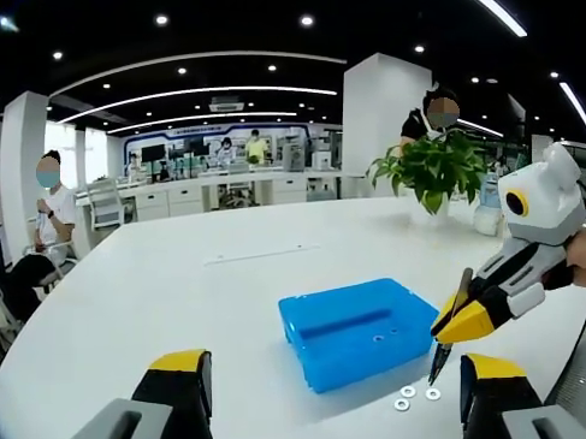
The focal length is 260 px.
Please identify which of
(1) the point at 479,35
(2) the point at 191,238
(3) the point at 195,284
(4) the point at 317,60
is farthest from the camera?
(4) the point at 317,60

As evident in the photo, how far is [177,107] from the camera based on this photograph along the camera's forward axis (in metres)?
5.108

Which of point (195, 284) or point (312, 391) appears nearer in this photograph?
point (312, 391)

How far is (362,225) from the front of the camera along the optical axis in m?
0.802

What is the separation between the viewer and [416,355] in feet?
0.780

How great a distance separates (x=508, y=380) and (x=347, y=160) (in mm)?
3617

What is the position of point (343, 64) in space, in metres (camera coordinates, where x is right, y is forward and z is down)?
(0.738, 3.665, -2.651)

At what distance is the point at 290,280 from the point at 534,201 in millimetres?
404

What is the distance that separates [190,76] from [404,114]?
389.1 cm

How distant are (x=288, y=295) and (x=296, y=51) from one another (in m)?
3.952

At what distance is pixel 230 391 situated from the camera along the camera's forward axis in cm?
21.7

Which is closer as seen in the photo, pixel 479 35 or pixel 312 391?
pixel 312 391

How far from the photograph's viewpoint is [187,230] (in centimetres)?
81.5

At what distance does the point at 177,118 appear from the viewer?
517.4 centimetres

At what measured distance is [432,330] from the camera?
17.9 cm

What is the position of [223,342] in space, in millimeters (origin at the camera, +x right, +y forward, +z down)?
(-97, 297, 157)

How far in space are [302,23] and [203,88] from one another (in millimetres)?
2607

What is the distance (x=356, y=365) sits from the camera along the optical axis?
0.208 m

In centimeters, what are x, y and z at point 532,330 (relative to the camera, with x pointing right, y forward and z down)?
(34.2, 21.8, 16.3)

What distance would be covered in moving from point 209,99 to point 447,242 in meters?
5.721

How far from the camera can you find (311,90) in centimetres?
483.1

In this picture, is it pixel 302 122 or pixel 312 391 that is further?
pixel 302 122

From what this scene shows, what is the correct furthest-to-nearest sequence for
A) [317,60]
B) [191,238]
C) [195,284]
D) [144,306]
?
[317,60], [191,238], [195,284], [144,306]
